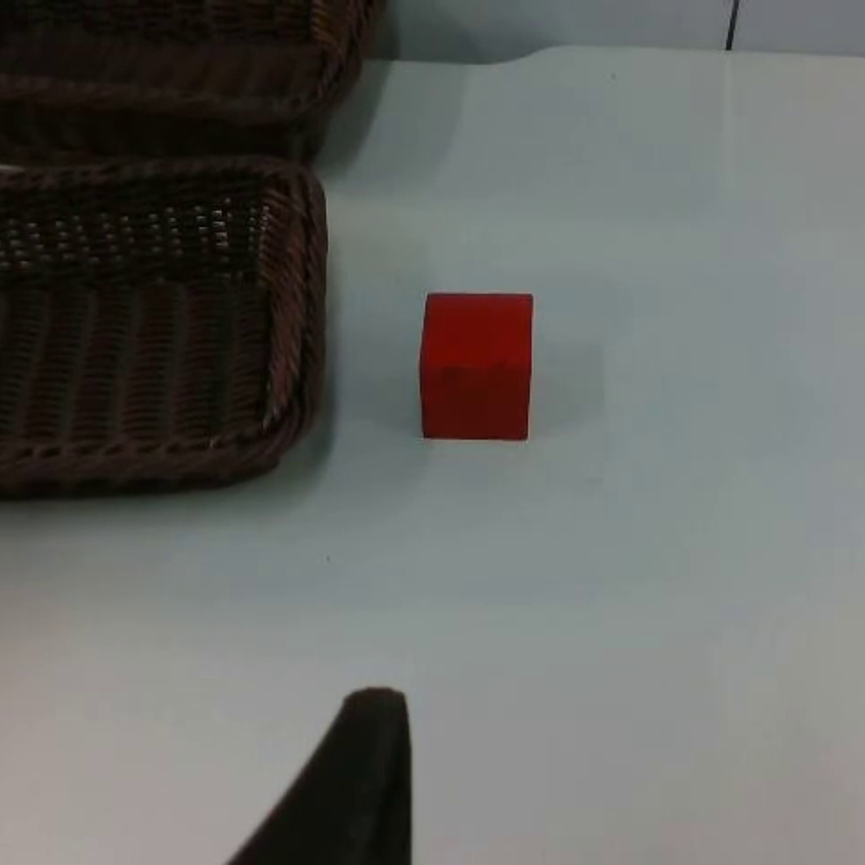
The small red cube measures 5 centimetres across.
